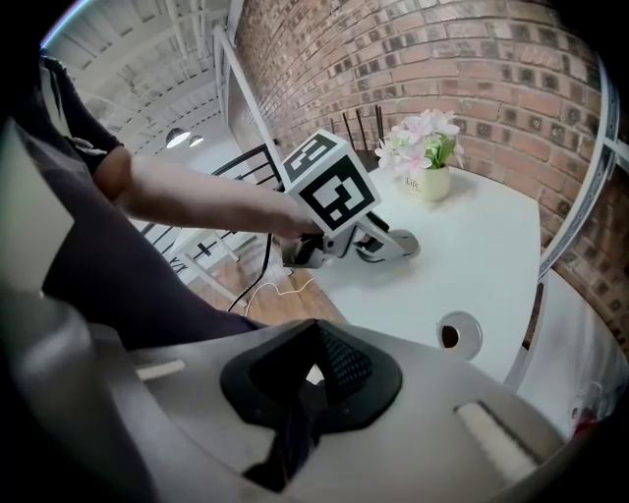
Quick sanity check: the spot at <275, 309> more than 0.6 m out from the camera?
yes
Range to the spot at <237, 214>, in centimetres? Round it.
The depth is 16 cm.
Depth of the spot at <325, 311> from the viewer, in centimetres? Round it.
It's about 96 cm away.
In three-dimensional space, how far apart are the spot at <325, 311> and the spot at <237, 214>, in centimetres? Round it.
I get 95 cm.
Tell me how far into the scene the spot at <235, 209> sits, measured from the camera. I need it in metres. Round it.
Approximately 0.15 m.
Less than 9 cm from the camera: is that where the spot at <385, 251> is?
no
